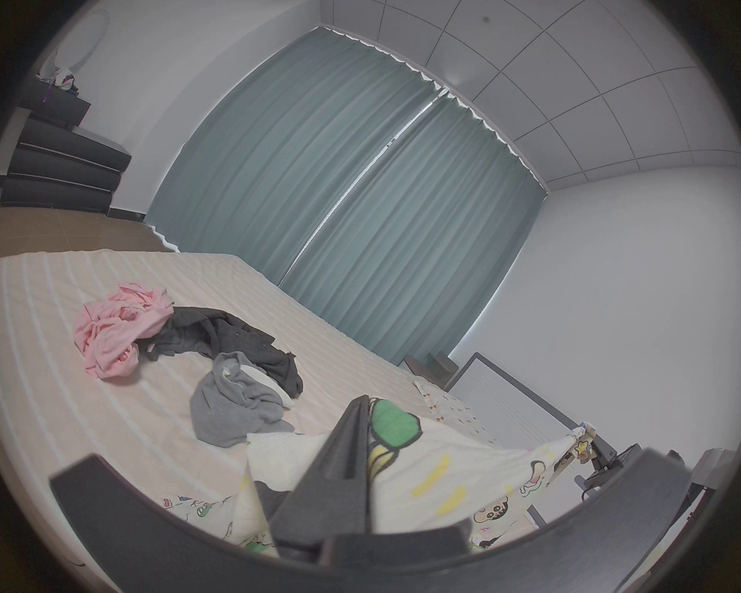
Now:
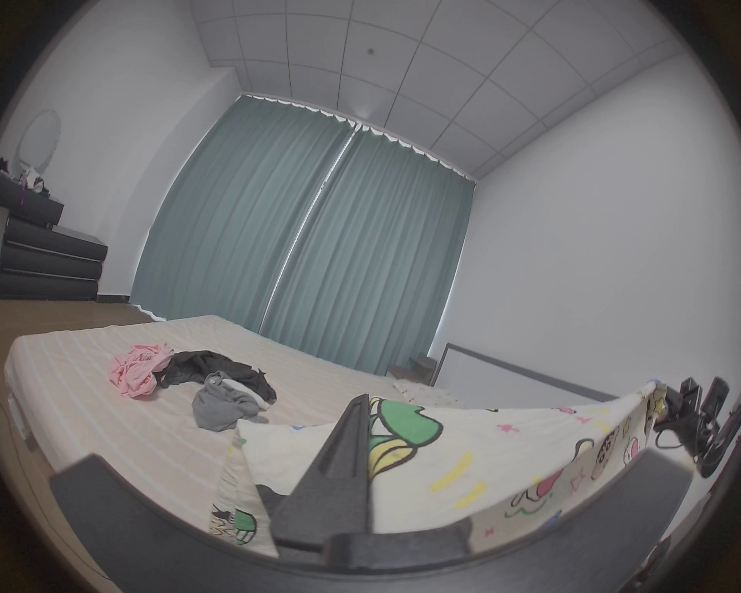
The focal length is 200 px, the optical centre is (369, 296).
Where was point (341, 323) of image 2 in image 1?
[373, 298]
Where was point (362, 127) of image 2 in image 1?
[448, 94]
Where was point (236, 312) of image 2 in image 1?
[259, 257]
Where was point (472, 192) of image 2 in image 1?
[541, 201]
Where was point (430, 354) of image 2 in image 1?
[451, 356]
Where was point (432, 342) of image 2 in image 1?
[457, 344]
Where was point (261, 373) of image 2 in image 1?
[290, 356]
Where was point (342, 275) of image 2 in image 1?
[388, 247]
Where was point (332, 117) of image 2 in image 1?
[418, 73]
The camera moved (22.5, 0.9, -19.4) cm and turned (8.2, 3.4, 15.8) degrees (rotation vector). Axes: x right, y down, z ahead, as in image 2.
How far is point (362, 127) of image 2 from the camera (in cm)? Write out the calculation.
Match in image 1: (448, 94)
Lens distortion: too large to triangulate
Depth by eye ≈ 191.1 cm
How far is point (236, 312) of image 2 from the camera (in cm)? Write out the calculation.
Match in image 1: (259, 257)
Lens distortion: too large to triangulate
Depth by eye ≈ 161.6 cm
